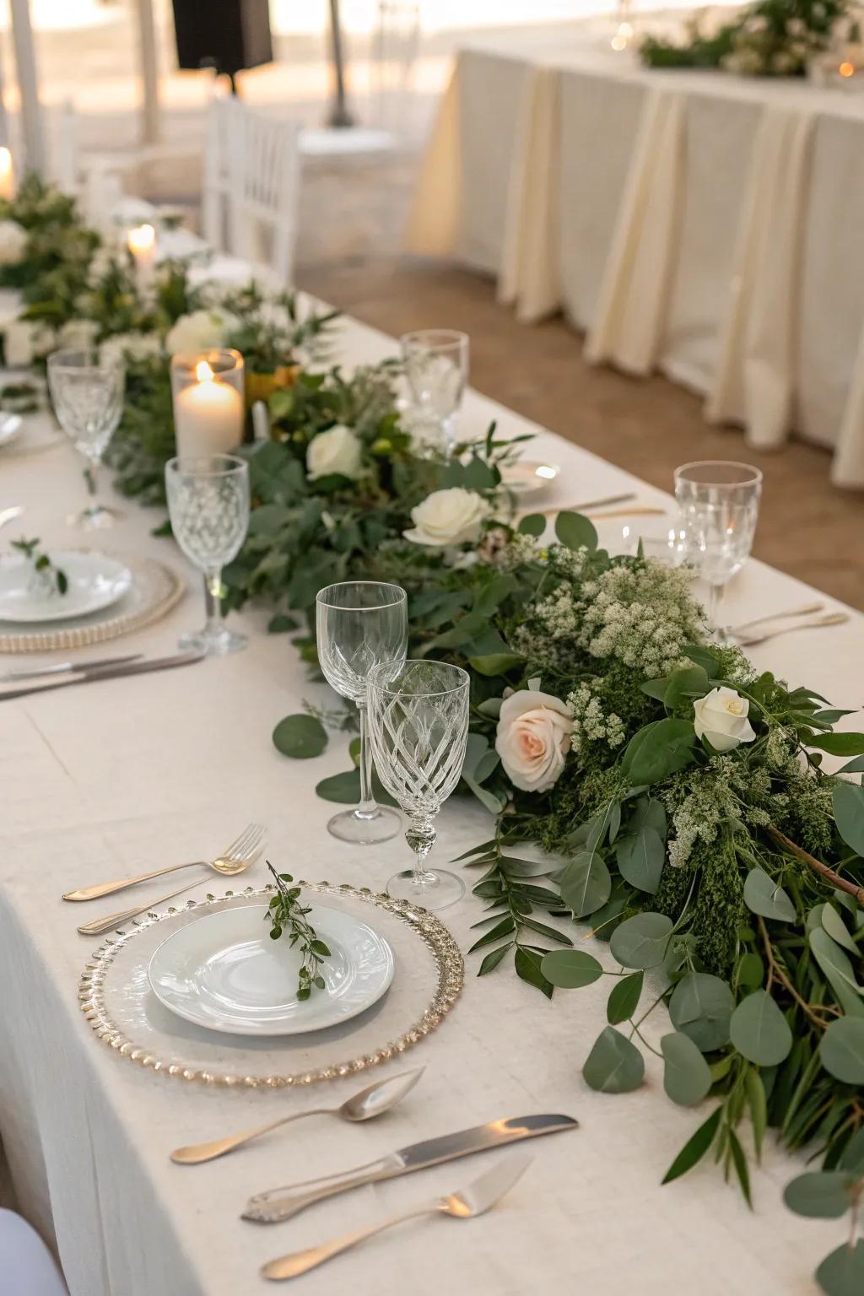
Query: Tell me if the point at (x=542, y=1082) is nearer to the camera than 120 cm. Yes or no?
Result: No.
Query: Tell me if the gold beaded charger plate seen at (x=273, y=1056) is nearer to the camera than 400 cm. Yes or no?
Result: Yes.
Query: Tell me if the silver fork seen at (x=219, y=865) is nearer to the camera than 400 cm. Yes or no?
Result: Yes.
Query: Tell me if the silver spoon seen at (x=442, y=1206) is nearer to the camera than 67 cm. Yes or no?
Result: No.
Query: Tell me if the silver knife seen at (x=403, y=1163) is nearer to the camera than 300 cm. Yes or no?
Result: Yes.
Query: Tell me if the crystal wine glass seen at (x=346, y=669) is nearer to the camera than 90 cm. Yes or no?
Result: No.
